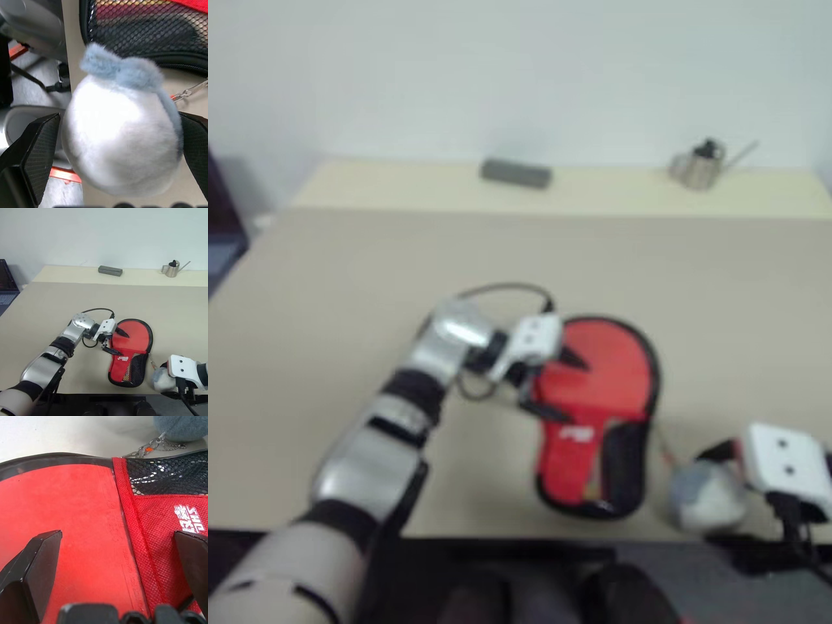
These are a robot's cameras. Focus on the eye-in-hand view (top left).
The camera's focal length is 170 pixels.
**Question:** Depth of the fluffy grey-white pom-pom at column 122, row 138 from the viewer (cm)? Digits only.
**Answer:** 7.8

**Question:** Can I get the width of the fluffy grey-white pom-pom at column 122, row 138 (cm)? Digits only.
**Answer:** 6.3

